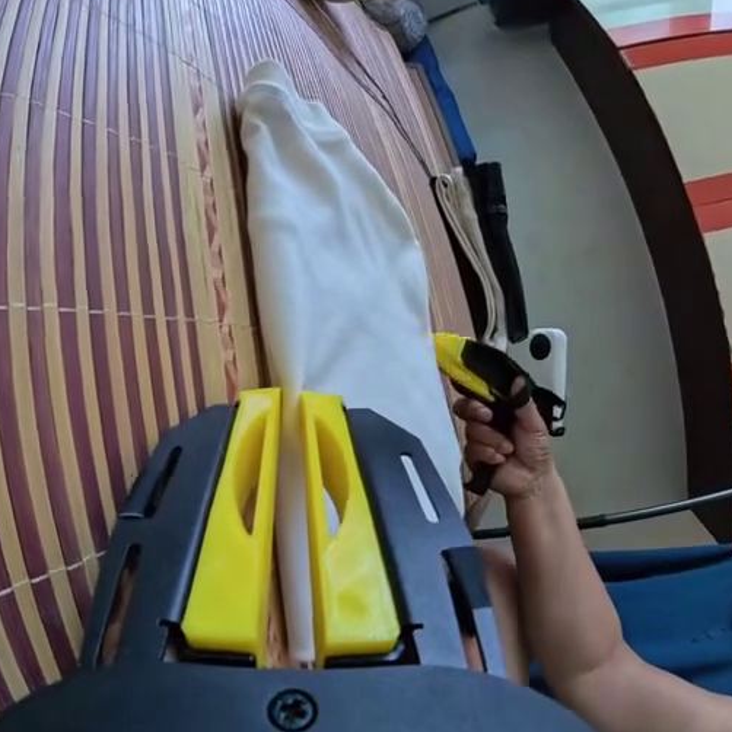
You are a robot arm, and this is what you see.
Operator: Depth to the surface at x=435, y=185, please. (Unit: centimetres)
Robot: ~93 cm
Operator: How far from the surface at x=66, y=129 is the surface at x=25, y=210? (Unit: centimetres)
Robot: ~4 cm
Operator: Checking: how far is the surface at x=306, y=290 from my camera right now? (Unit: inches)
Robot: ~9 in
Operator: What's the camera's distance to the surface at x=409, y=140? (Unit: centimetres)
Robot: ~87 cm
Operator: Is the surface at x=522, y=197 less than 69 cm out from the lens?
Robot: no
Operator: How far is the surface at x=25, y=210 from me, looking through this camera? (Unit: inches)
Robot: ~4 in
